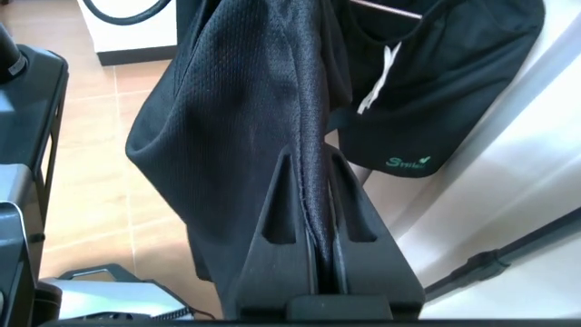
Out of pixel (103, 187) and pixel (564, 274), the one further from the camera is pixel (103, 187).
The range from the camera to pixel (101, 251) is 986 mm.
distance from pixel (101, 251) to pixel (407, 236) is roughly 1005 mm
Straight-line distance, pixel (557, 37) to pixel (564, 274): 407 mm.
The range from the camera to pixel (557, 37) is 415 mm.
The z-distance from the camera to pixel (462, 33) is 420 mm.
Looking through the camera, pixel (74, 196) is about 1081 mm away.
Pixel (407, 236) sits 883 mm from the camera.
